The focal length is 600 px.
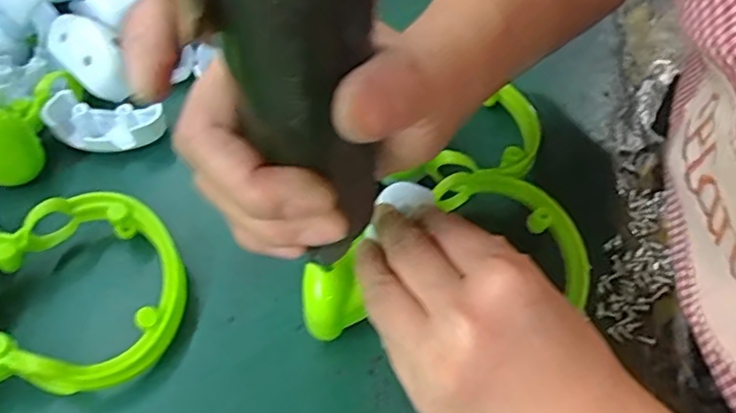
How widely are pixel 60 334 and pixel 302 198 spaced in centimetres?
19.9

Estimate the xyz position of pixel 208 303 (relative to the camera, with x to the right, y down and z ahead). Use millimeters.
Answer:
(-81, 50, 309)

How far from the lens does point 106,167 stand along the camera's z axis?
0.358 meters

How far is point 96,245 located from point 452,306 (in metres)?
0.217

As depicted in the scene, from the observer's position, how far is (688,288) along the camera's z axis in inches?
10.47

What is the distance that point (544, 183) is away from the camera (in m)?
0.357

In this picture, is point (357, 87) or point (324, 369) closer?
point (357, 87)

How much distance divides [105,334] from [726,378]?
28.2cm

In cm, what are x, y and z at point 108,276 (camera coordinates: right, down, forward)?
(-13.8, 3.7, 32.2)

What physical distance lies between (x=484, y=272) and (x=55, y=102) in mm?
282

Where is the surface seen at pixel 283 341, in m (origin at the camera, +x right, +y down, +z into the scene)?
(-0.042, 0.067, 0.300)

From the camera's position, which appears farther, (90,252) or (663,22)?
(663,22)

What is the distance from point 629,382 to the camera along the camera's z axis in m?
0.218

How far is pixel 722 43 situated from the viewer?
0.188m

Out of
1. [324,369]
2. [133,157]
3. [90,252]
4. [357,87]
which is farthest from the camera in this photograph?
[133,157]

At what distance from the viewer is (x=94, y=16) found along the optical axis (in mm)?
377

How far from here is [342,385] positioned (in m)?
0.288

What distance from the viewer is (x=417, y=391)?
0.221 m

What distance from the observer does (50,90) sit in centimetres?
35.8

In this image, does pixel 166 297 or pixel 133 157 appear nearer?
pixel 166 297

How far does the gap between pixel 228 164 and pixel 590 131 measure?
0.278m

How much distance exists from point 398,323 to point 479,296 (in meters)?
0.037

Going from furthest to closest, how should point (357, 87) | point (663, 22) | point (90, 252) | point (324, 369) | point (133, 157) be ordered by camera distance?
point (663, 22), point (133, 157), point (90, 252), point (324, 369), point (357, 87)
